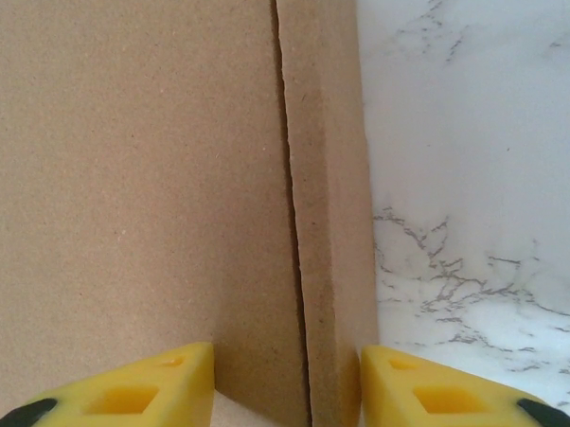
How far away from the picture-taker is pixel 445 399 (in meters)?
0.07

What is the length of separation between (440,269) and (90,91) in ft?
0.40

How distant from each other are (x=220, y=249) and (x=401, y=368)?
0.05m

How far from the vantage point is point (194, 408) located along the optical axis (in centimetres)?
7.4

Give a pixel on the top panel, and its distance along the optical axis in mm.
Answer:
[125,177], 111 mm

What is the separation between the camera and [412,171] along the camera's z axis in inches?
4.59

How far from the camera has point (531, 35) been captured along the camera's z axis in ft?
0.33

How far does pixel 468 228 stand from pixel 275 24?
0.08 m

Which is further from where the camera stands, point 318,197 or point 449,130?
point 449,130

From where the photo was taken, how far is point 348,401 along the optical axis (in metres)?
0.09

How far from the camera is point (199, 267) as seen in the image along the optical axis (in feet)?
0.33

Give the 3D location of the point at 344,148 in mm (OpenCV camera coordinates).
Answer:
(16, -17, 98)

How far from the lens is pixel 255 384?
0.10 metres

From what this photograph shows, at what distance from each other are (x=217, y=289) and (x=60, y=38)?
0.10 meters

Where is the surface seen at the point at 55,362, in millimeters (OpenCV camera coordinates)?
(-81, 52, 129)

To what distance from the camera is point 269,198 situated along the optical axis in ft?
0.30

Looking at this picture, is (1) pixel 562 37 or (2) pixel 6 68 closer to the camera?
(1) pixel 562 37
